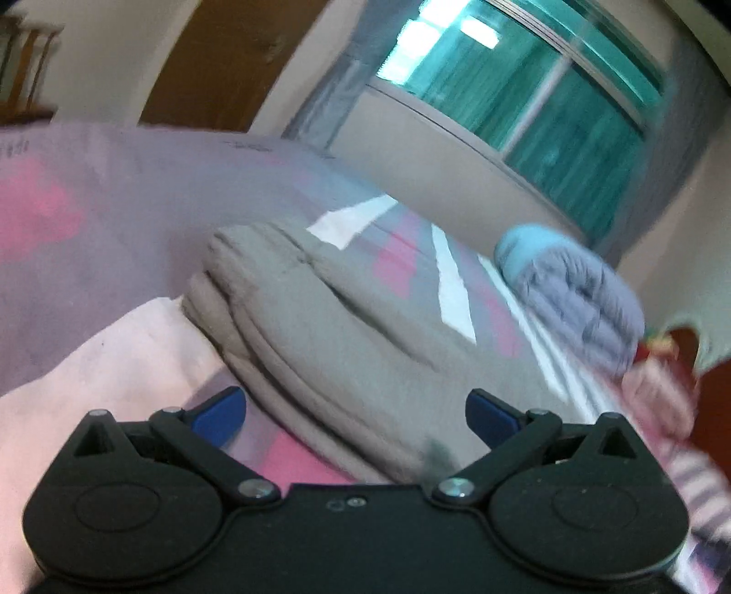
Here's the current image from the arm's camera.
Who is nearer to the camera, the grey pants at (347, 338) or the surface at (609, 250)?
the grey pants at (347, 338)
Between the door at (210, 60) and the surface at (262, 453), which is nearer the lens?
the surface at (262, 453)
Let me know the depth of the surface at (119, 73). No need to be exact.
117 centimeters
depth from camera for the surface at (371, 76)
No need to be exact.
139 centimeters
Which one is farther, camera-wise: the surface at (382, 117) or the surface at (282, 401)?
the surface at (382, 117)
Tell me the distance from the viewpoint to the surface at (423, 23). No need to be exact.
132 centimeters
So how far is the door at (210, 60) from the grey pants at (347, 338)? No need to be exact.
199 centimeters
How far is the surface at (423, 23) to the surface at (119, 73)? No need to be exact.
169 centimeters
